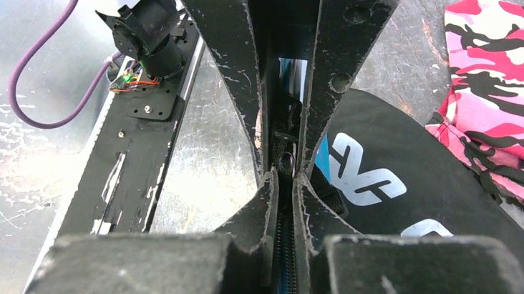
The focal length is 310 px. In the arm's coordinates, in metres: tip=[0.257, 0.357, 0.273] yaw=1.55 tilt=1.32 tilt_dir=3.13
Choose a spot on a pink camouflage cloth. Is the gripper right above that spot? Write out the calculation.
Pink camouflage cloth: pixel (512, 122)
Going straight down, the gripper lands at: (292, 242)
Offset right in the picture ≈ 0.279 m
Offset up in the picture ≈ 0.141 m
Picture right, in the arm's axes = (cos(yaw), sin(yaw)) = (cos(1.55), sin(1.55)) = (0.021, 1.000)
Picture up, in the arm's axes = (-sin(yaw), cos(yaw)) = (-1.000, 0.021)
Move = offset right × picture right + offset up × picture up = 0.279 × (0.021, 1.000) + 0.141 × (-1.000, 0.021) = (-0.135, 0.282) m
New position = tip + move = (0.257, 0.357) + (-0.135, 0.282) = (0.122, 0.639) m
Length of the move = √((-0.135)² + 0.282²) = 0.313 m
Lined up (within 0.02 m)? 0.313 ≥ 0.02, so no
